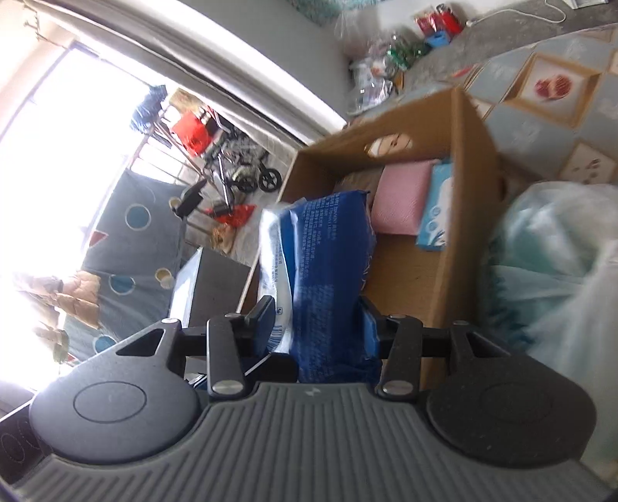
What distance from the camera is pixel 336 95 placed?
1.579 metres

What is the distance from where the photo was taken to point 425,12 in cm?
108.3

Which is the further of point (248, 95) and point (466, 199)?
point (248, 95)

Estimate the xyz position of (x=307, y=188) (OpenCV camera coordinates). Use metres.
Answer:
(-0.014, -0.099, 0.481)

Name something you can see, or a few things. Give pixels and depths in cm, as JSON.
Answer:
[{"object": "pink soft pack", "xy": [401, 196], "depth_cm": 37.0}, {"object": "patterned mat", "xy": [540, 95], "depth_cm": 29.5}, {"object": "light blue tissue pack", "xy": [437, 208], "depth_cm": 33.3}, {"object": "light blue plastic bag", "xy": [560, 270], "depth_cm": 14.9}]

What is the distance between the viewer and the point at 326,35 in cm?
134.3

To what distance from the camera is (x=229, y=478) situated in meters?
0.036

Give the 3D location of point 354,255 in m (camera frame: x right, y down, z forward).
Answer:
(0.016, 0.003, 0.122)

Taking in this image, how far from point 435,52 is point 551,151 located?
4.992ft

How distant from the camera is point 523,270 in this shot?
0.162m

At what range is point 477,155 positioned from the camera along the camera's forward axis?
0.846 feet

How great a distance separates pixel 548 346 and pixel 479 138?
0.765 ft

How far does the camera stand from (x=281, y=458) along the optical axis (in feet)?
0.133

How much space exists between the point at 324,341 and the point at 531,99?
0.458m

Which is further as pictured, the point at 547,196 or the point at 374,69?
the point at 374,69

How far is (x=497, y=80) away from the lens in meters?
0.367

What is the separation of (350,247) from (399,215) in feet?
0.872

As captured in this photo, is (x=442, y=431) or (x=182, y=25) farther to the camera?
(x=182, y=25)
